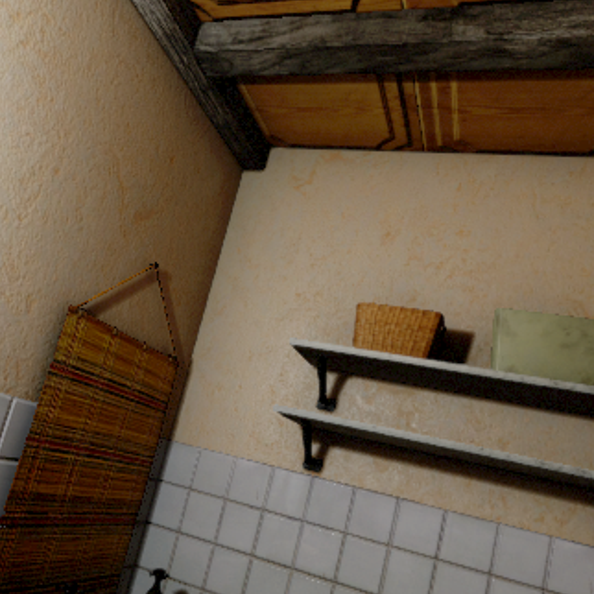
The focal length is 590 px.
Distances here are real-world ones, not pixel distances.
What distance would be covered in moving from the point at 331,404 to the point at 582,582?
1.06m

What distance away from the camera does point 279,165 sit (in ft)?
9.48

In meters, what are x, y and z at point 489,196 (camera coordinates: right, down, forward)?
(0.78, -0.39, 2.54)

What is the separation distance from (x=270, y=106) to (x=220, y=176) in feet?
1.20

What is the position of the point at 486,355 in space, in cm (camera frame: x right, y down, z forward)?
(72, 24, 231)

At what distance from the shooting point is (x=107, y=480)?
6.89 feet

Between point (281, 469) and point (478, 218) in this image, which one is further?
point (478, 218)

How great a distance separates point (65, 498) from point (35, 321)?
625 millimetres

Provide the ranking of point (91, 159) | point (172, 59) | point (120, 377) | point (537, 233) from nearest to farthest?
point (91, 159)
point (120, 377)
point (172, 59)
point (537, 233)

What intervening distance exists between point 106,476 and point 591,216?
2090 millimetres

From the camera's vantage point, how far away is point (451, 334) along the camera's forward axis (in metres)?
2.37

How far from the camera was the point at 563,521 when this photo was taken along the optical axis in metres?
2.03

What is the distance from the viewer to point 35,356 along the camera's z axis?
1751 millimetres

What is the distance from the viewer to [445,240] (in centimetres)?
252

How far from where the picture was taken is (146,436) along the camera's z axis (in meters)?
2.32

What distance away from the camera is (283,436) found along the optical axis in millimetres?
2408

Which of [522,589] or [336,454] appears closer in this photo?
[522,589]

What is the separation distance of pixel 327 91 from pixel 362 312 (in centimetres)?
90

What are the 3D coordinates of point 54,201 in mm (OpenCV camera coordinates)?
(-734, -275, 1774)

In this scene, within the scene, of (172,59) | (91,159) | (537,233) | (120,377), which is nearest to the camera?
(91,159)

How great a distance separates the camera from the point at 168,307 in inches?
95.8

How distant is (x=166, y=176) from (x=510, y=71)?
126 cm

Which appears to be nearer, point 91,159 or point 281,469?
point 91,159
